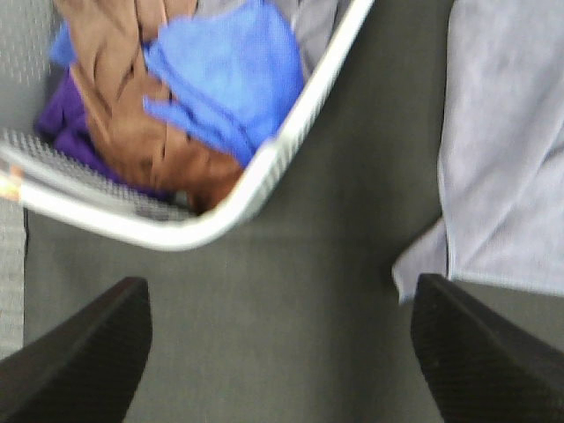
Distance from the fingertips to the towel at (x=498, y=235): 35.4 cm.
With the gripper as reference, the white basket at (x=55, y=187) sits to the left.
